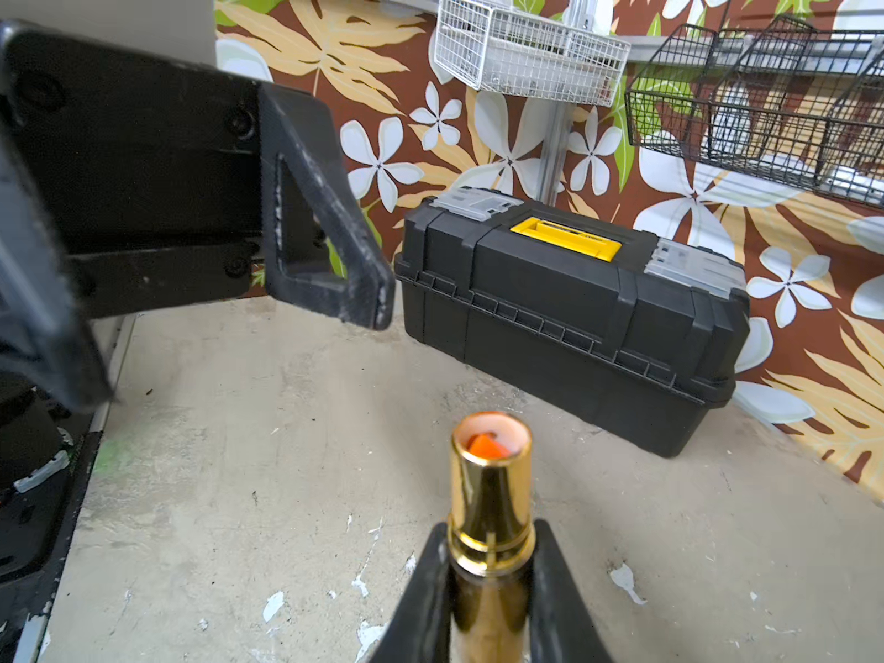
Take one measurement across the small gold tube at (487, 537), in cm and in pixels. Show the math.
True size ≈ 1.8 cm
Edges: (448, 537), (534, 537)
Apparent size = 534 - 448 = 86 px
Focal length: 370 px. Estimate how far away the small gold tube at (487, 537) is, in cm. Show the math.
Distance from the camera = focal length * true size / apparent size = 370 * 1.8 / 86 = 7.7 cm
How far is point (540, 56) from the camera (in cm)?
51.2
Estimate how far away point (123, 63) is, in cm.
9.2
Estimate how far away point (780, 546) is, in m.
0.358
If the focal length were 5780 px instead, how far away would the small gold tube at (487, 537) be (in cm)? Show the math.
Distance from the camera = focal length * true size / apparent size = 5780 * 1.8 / 86 = 121.0 cm
